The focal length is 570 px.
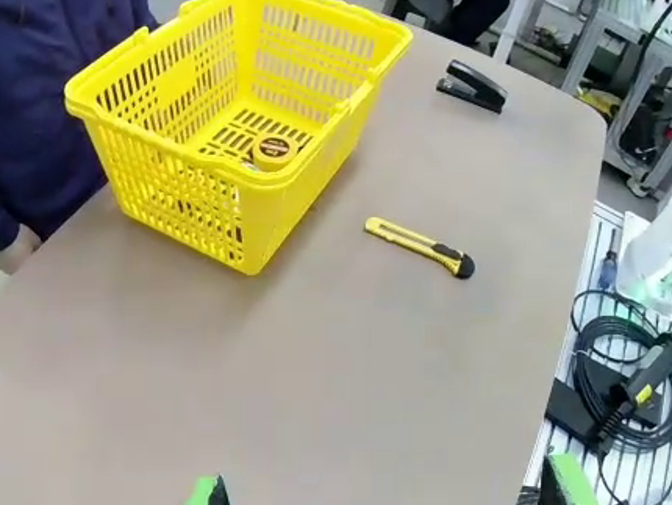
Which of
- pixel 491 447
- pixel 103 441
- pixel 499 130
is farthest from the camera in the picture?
pixel 499 130

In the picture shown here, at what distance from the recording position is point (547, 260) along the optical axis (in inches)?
28.68

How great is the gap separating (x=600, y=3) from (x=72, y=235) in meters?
2.103

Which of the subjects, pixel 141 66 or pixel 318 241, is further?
pixel 318 241

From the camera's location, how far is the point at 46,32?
2.090ft

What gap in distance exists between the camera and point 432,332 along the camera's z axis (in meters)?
0.623

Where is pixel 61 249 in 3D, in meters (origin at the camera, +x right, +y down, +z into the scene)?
(-0.319, -0.009, 0.610)

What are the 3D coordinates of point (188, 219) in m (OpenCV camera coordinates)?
(-0.153, -0.035, 0.576)

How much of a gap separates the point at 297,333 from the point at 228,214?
0.494 feet

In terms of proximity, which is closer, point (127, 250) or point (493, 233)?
point (127, 250)

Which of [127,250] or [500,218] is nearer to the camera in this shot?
[127,250]

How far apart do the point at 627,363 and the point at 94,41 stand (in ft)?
3.096

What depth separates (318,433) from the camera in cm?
52.7

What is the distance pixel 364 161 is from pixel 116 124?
38.5 cm

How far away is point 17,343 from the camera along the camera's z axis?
528mm

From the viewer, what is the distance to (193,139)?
74.0cm

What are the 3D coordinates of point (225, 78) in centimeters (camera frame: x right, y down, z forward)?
(-15.4, -24.4, 76.2)

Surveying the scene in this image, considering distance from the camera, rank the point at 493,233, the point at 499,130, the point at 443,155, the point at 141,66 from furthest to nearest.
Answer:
1. the point at 499,130
2. the point at 443,155
3. the point at 493,233
4. the point at 141,66

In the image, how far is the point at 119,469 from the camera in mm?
470

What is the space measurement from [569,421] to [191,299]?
535 millimetres

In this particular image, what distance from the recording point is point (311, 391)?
55.5 centimetres

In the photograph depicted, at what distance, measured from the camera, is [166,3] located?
262.0 cm

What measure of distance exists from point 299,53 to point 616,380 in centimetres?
67.1
